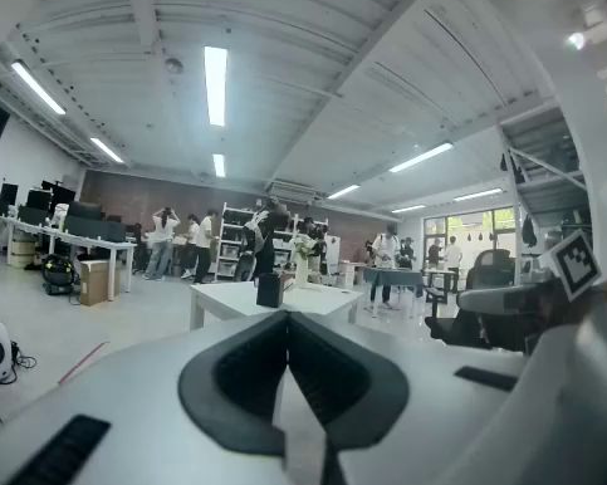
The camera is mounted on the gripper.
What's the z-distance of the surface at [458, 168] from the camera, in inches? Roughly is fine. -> It's roughly 131 inches from the lens.
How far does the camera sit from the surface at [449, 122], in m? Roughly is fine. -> Somewhere near 2.10 metres.
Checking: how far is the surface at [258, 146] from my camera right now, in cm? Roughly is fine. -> About 332 centimetres.
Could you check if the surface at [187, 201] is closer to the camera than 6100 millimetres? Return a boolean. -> true
